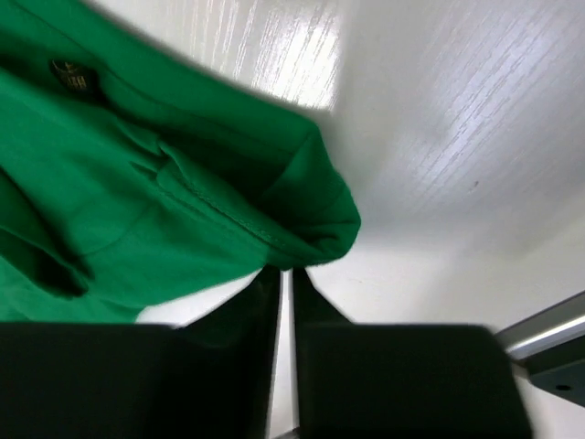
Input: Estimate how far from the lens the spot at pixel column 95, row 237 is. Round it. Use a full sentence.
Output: Along the camera's viewing axis, the spot at pixel column 95, row 237 is 17 cm out.
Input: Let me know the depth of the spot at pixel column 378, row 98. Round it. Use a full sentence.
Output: The spot at pixel column 378, row 98 is at a depth of 10 cm.
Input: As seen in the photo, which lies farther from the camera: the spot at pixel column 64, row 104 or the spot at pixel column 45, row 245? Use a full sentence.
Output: Between the spot at pixel column 64, row 104 and the spot at pixel column 45, row 245, the one lying at greater depth is the spot at pixel column 45, row 245.
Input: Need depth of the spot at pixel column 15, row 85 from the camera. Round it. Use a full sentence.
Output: By my estimate, the spot at pixel column 15, row 85 is 12 cm from the camera.
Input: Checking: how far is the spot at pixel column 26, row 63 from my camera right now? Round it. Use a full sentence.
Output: In this image, the depth of the spot at pixel column 26, row 63 is roughly 12 cm.
